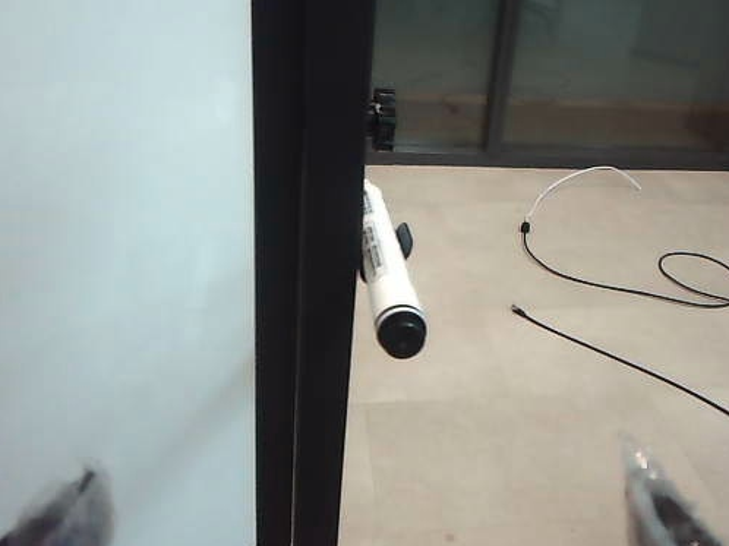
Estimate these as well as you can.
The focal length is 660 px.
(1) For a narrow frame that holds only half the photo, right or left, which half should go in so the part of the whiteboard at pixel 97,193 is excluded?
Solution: Right
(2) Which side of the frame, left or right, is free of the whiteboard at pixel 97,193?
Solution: Right
